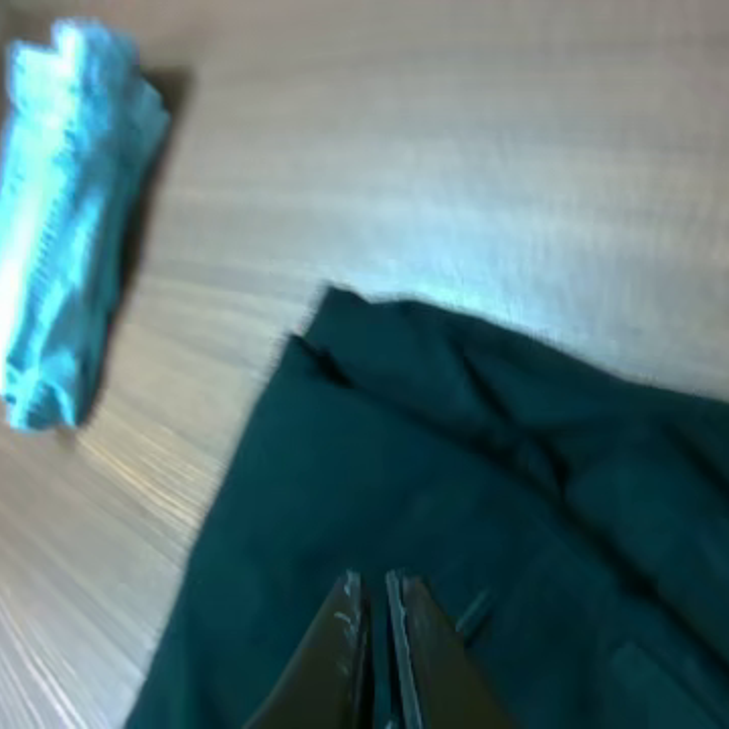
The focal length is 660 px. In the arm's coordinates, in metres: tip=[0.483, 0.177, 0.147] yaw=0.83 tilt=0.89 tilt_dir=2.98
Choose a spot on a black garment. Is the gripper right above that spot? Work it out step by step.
Black garment: pixel (663, 523)
Spot straight below the gripper: (647, 575)
Gap right in the image ≈ 0.006 m
Gap up in the image ≈ 0.016 m
Image right, in the arm's axes = (cos(yaw), sin(yaw)) = (cos(0.83), sin(0.83)) = (0.675, 0.738)
Image up, in the arm's axes = (-sin(yaw), cos(yaw)) = (-0.738, 0.675)
Move = gap right * image right + gap up * image up = 0.006 * (0.675, 0.738) + 0.016 * (-0.738, 0.675) = (-0.008, 0.015) m
Target = tip + move = (0.483, 0.177) + (-0.008, 0.015) = (0.475, 0.192) m
Distance to move = sqrt((-0.008)^2 + 0.015^2) = 0.017 m
Lined up (within 0.02 m)? 0.017 < 0.02, so yes
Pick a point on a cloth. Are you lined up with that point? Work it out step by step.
Cloth: pixel (31, 306)
Spot straight below the gripper: (647, 575)
Gap right in the image ≈ -0.393 m
Gap up in the image ≈ 0.169 m
Image right, in the arm's axes = (cos(yaw), sin(yaw)) = (cos(0.83), sin(0.83)) = (0.675, 0.738)
Image up, in the arm's axes = (-sin(yaw), cos(yaw)) = (-0.738, 0.675)
Move = gap right * image right + gap up * image up = -0.393 * (0.675, 0.738) + 0.169 * (-0.738, 0.675) = (-0.390, -0.176) m
Target = tip + move = (0.483, 0.177) + (-0.390, -0.176) = (0.093, 0.001) m
Distance to move = sqrt((-0.390)^2 + (-0.176)^2) = 0.428 m
Lined up (within 0.02 m)? 0.428 >= 0.02, so no
